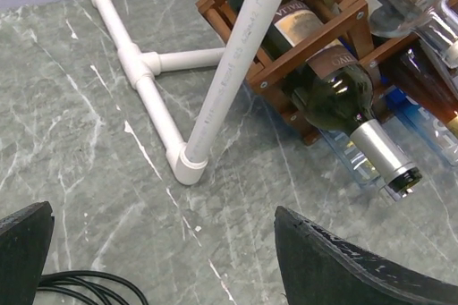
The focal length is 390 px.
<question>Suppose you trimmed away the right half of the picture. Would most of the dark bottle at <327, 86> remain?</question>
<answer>no</answer>
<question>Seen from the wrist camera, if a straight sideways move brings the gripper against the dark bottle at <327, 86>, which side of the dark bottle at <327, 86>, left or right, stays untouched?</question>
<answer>right</answer>
